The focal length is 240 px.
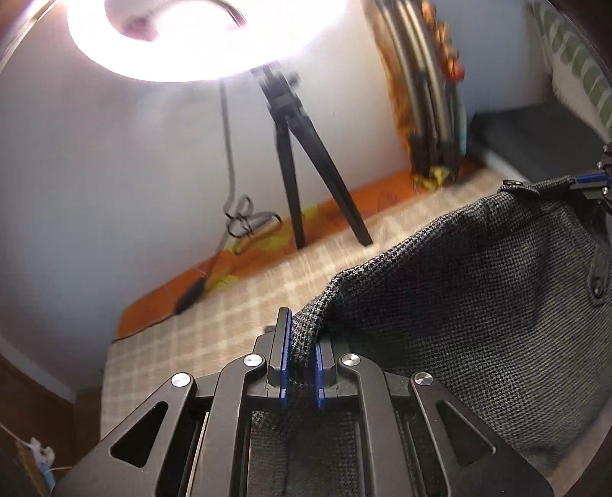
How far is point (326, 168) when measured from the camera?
217mm

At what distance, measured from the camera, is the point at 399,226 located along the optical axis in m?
0.262

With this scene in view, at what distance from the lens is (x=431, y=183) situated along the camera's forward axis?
0.935 feet

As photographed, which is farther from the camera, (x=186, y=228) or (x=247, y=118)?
(x=186, y=228)

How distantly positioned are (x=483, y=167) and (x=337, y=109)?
252 millimetres

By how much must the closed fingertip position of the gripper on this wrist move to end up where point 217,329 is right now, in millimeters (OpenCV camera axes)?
(-99, 54, 127)

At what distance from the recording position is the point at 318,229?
1.014 feet

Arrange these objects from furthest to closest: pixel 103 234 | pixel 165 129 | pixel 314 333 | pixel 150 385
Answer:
pixel 103 234 → pixel 150 385 → pixel 165 129 → pixel 314 333

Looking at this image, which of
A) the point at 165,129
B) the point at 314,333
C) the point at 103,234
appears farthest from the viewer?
the point at 103,234

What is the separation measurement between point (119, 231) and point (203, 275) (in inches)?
5.94

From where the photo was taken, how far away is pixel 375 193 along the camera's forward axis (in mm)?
320

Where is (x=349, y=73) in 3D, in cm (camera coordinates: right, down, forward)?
(5.8, -22.1, 22.2)

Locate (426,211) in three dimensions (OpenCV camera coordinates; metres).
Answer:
(0.155, -0.054, 0.262)

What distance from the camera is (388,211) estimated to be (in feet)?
0.933

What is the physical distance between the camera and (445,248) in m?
0.097

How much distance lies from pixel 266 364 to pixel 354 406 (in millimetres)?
33

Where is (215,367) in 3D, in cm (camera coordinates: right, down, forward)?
(-9.4, 12.3, 22.3)

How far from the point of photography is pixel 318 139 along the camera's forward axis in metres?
0.208

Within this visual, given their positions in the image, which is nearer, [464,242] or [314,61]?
[464,242]

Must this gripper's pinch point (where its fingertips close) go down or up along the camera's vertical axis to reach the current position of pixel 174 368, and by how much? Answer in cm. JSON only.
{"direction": "down", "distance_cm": 10.9}

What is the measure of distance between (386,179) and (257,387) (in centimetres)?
34.3

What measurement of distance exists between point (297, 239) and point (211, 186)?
0.126 m

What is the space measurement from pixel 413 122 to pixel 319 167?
6.73 inches

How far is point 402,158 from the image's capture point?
12.60 inches

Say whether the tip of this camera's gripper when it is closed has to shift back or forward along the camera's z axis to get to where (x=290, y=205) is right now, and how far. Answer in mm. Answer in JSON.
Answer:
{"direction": "forward", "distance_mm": 135}

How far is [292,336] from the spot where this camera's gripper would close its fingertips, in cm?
4.1
